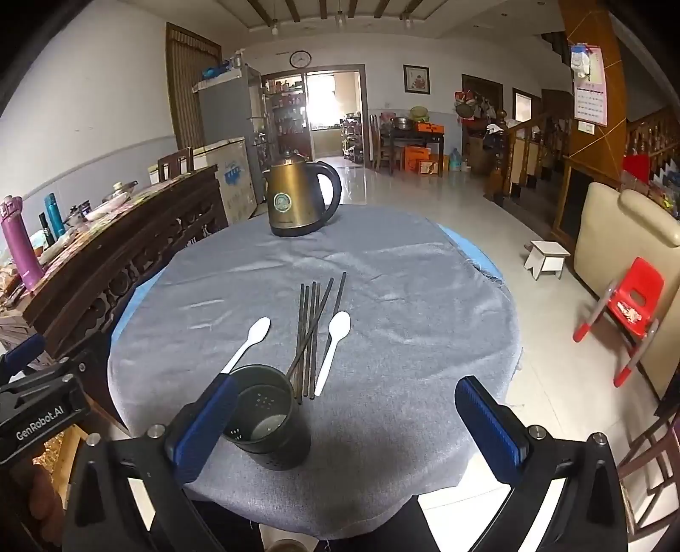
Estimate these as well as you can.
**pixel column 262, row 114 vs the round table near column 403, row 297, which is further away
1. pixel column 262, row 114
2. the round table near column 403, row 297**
1. pixel column 262, row 114

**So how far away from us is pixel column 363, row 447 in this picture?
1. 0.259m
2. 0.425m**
1. 0.259m

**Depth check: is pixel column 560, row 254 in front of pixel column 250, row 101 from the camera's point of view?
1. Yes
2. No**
1. Yes

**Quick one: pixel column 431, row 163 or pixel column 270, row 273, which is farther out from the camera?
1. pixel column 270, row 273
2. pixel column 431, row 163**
2. pixel column 431, row 163

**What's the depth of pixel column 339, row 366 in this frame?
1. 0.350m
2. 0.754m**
1. 0.350m

